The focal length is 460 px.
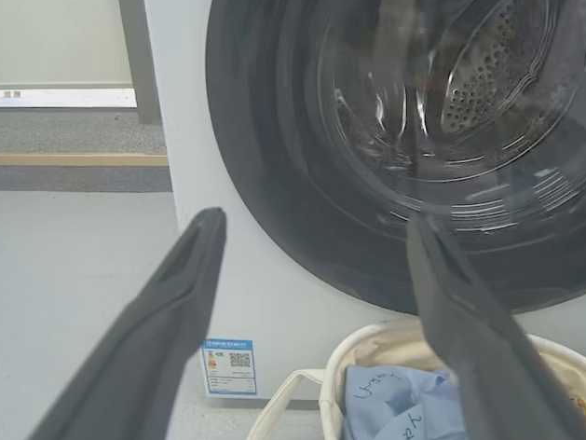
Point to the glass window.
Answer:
(488,53)

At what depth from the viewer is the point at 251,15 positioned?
0.365 metres

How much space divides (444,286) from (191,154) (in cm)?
41.8

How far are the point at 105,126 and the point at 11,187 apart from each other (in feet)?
1.045

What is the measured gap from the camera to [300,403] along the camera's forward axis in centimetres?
67.9

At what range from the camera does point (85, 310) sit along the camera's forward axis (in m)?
0.893

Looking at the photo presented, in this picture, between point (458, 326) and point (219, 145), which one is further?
point (219, 145)

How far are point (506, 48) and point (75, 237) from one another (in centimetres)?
99.8

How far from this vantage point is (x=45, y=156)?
1.286 m

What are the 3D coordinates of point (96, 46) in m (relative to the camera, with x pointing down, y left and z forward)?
(-0.507, 0.574, 1.342)

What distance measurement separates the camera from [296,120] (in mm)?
434

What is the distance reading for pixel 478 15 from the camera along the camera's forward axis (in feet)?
1.301

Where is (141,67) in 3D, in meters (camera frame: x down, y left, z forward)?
(-0.423, 0.422, 1.278)

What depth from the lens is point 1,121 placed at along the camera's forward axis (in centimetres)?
139.3

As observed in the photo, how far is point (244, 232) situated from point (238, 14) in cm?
23.4

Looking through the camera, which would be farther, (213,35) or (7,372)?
(7,372)

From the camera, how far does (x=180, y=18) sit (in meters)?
0.396

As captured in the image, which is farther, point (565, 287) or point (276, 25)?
point (565, 287)
